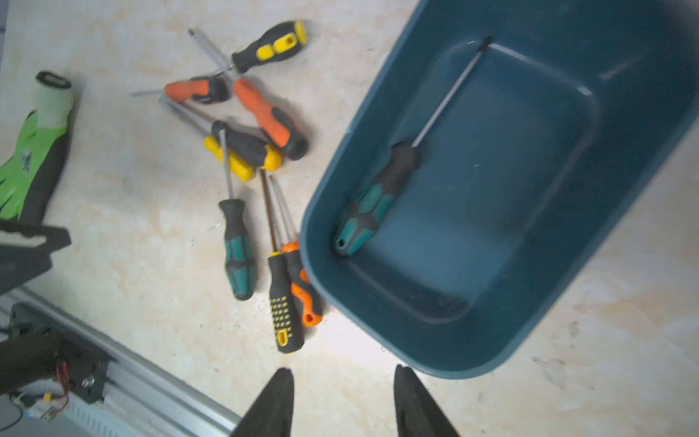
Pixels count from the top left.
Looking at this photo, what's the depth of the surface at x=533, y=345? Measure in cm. roughly 20.6 centimeters
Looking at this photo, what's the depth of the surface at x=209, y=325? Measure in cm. roughly 29.5 centimeters
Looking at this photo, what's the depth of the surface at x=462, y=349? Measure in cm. roughly 17.9 centimeters
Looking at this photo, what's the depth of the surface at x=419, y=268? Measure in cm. roughly 22.2 centimeters
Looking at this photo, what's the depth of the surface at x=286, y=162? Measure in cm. roughly 26.2 centimeters
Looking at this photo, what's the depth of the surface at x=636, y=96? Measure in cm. roughly 16.7 centimeters
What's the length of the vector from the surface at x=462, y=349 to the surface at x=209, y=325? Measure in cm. roughly 27.6 centimeters
